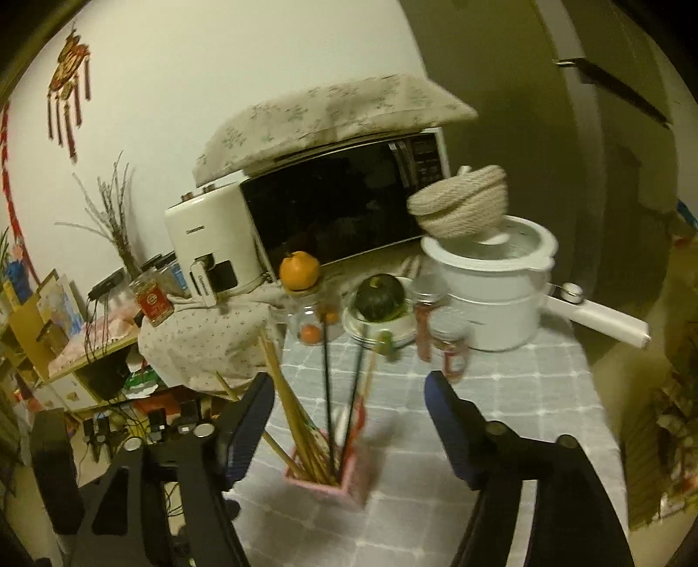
Tell me how far into the scene the spot at pixel 221,226 sits, measured from the camera. Use cm. Digits only.
Answer:
57.7
does the spot at pixel 426,284 exceed 100 cm in distance from the camera
Answer yes or no.
Answer:
No
Give me the range from the camera to the spot at pixel 225,193. Use cm. Digits only.
Answer:
56.2
Quick one: how much further out is the spot at pixel 161,172 than the spot at pixel 563,377? Use cm. Digits only.
Answer:
33.4
How far off is the spot at pixel 554,303 from whoever took this picture? Use cm. Digits only.
Answer:
33.7
What's the range from the camera to the spot at pixel 521,338? Use cm. Digits only.
Answer:
39.3
